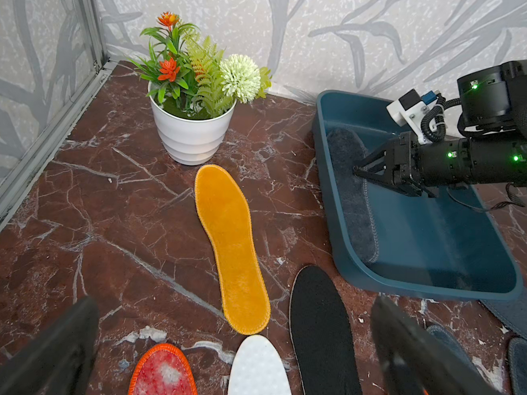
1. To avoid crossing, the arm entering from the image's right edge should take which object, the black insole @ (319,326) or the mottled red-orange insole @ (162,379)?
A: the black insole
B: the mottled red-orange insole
A
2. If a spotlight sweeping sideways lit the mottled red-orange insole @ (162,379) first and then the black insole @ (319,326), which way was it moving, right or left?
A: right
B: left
A
